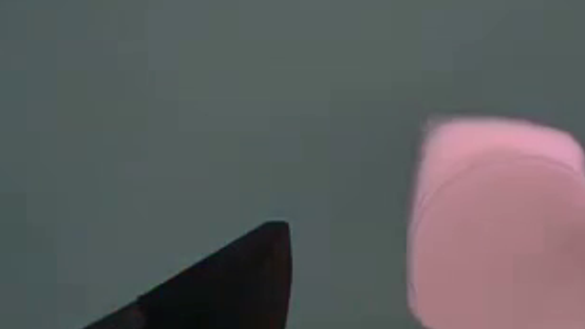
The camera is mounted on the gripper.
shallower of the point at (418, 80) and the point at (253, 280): the point at (253, 280)
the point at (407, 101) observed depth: 7.6 inches
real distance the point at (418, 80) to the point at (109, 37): 3.9 inches
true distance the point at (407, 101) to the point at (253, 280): 4.6 inches
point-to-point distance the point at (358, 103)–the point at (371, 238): 1.7 inches
